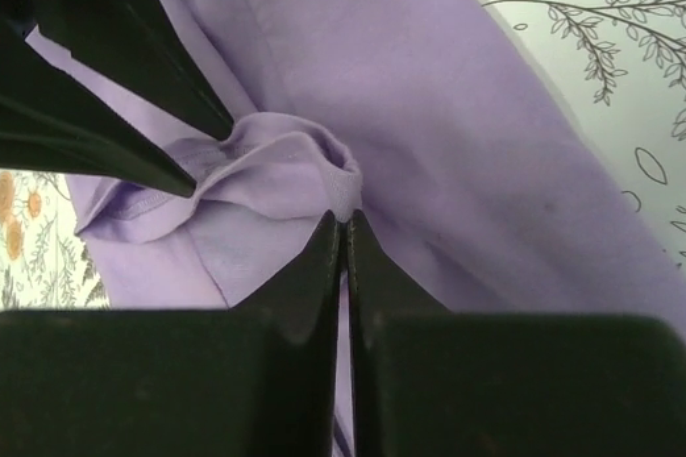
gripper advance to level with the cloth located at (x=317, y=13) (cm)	9.0
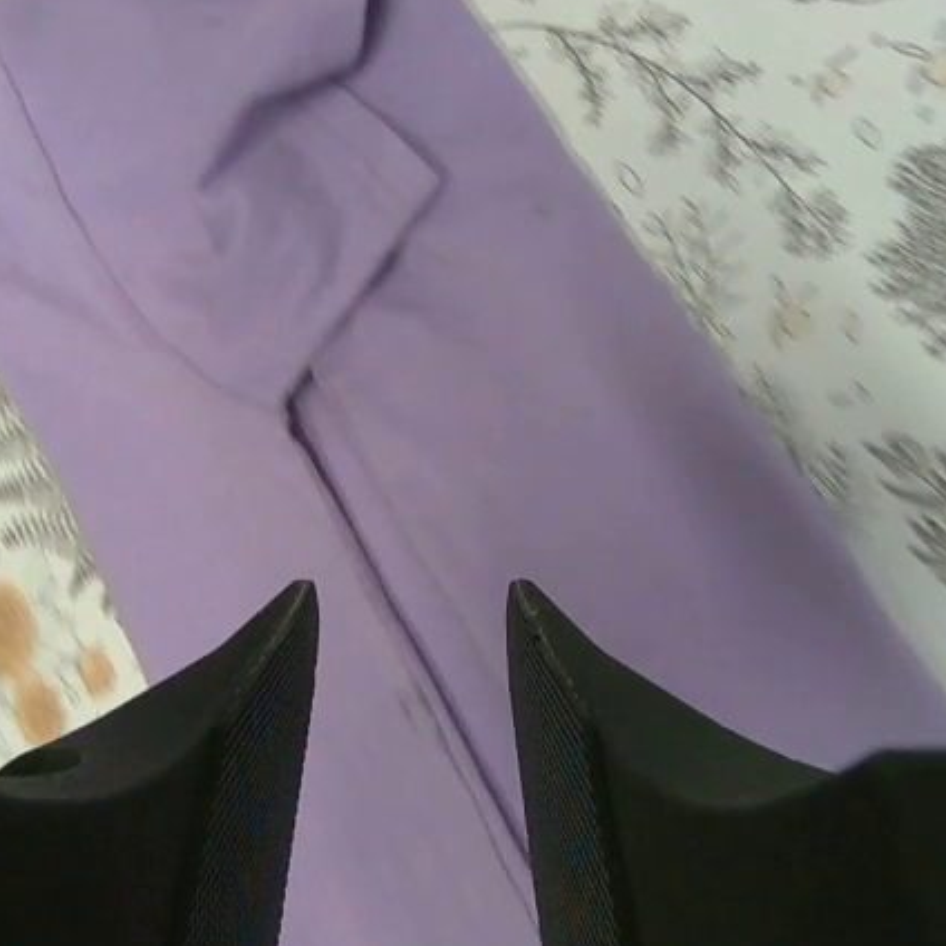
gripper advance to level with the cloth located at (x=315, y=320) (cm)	15.8
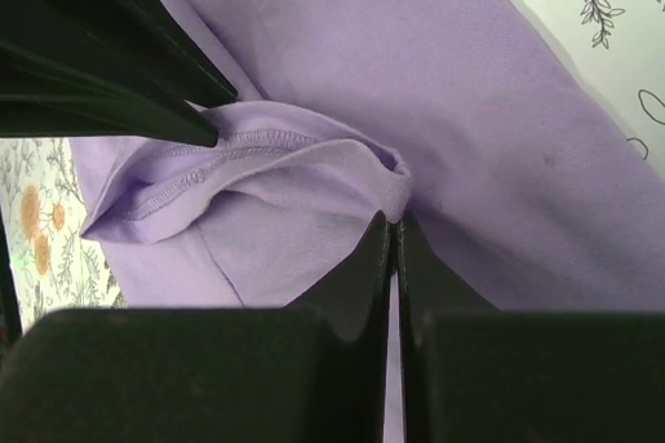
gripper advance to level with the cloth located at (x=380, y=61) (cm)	5.1
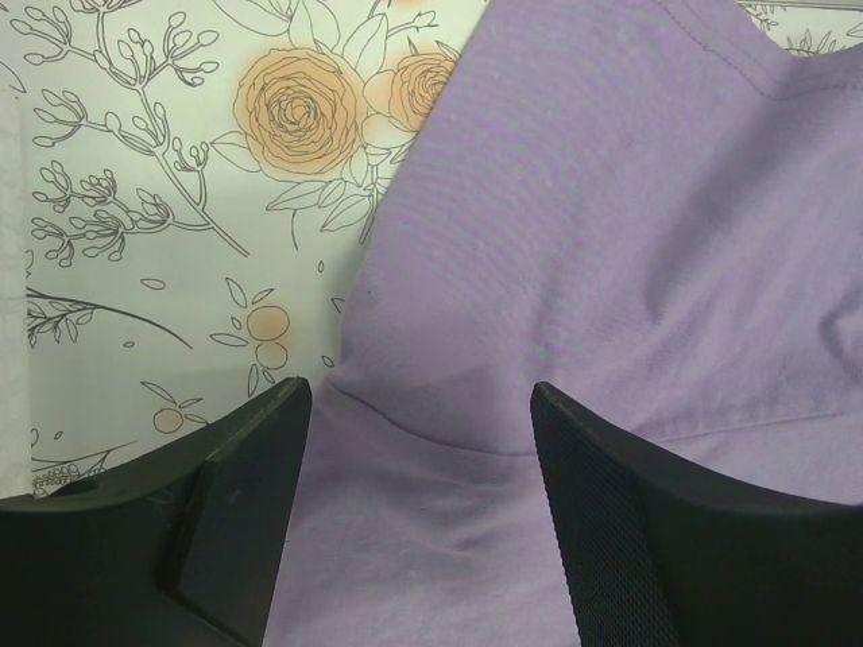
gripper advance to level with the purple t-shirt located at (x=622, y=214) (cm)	6.2
